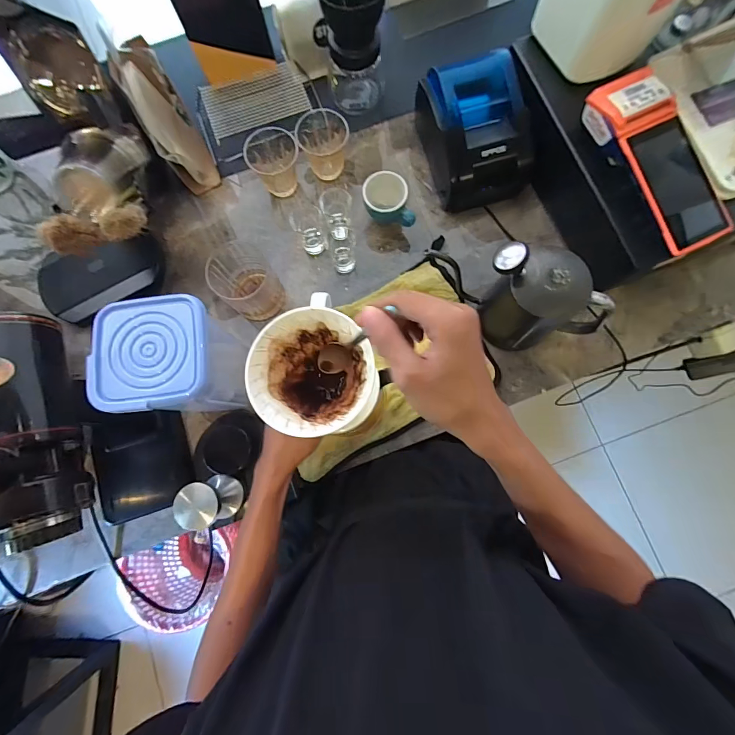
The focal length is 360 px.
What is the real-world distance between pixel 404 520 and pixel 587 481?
4.885 ft

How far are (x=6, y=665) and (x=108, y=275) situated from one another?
5.111 ft

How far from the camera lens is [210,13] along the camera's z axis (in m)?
0.512

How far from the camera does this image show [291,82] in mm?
598

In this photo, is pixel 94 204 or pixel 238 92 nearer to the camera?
pixel 94 204

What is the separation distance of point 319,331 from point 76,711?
185.0 cm

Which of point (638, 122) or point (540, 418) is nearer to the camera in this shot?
point (638, 122)

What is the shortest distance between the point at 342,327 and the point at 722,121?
1.783 ft

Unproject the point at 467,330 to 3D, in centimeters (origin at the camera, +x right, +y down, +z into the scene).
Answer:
(6.5, -2.4, 23.5)

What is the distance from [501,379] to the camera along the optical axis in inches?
20.29

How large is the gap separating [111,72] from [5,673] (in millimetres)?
1811

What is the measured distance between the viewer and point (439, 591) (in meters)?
0.243

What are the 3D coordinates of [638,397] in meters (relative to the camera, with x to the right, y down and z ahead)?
(1.010, 0.110, 1.354)

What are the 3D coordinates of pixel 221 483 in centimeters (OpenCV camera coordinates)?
(-19.5, 15.5, 48.5)

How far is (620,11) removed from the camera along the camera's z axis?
0.413 meters

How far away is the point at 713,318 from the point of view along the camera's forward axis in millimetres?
532

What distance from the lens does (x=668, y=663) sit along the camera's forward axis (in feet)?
0.687

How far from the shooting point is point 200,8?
0.502m

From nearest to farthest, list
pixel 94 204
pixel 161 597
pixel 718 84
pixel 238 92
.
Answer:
pixel 94 204 → pixel 718 84 → pixel 238 92 → pixel 161 597

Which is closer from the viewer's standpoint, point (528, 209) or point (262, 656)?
point (262, 656)

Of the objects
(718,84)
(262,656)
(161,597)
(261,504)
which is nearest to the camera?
(262,656)

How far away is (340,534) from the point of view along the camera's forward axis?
359 millimetres

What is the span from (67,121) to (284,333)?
483 millimetres
